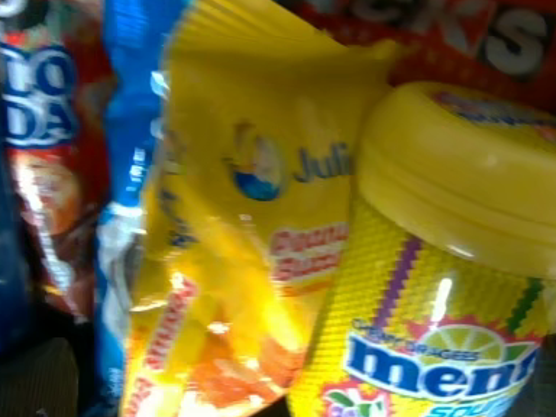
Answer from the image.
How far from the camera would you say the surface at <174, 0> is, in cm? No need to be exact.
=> Around 10 cm.
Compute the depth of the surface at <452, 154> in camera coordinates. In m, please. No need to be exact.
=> Around 0.08 m.
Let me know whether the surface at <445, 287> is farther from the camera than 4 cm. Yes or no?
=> Yes.
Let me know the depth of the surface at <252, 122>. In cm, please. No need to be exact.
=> Around 8 cm.
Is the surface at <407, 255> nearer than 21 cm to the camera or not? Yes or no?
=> Yes.
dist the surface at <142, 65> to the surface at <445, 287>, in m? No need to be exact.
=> Around 0.08 m.
